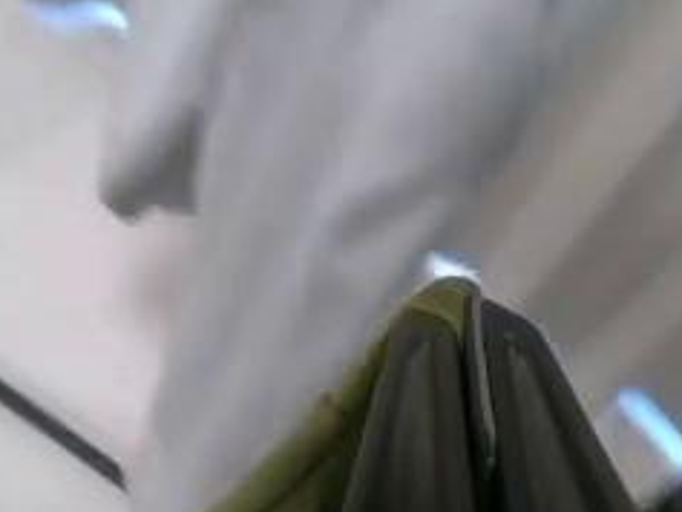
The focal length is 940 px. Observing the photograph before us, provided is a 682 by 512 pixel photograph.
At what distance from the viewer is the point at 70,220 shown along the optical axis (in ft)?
3.960

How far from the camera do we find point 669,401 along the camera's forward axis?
122.8 cm

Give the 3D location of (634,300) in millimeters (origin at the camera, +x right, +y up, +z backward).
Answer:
(372, -57, -1159)

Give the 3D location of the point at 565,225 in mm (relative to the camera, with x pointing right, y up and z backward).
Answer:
(278, 36, -1145)

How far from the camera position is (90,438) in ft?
3.357

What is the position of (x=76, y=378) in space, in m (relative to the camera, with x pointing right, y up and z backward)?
(-0.299, -0.141, -1.063)

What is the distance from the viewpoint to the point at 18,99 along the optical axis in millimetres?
1304

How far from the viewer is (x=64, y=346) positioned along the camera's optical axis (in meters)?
1.086

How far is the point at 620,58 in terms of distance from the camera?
1047 millimetres

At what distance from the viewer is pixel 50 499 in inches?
37.93

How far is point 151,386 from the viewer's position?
109.5 cm

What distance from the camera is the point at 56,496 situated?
3.176 ft
